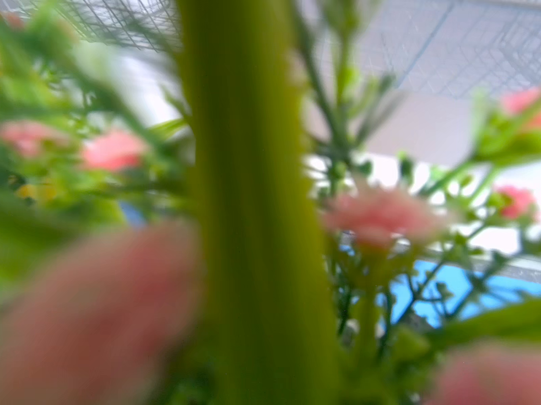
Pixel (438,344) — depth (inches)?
3.0
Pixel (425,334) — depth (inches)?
3.2
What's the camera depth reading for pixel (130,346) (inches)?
2.6
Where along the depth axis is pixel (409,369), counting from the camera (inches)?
3.2
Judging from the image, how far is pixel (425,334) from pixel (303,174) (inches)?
2.9
